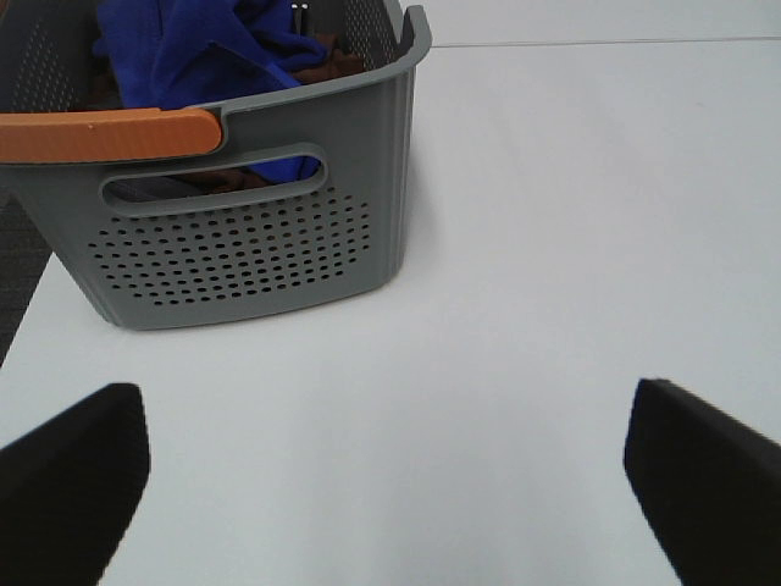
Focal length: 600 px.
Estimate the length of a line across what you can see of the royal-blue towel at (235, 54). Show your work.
Physical size ≈ 20.4 cm
Edges: (95, 54), (326, 54)
Apparent size = 326 − 95 = 231 px
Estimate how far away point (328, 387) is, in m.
0.409
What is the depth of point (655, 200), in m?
0.526
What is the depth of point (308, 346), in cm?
43.1
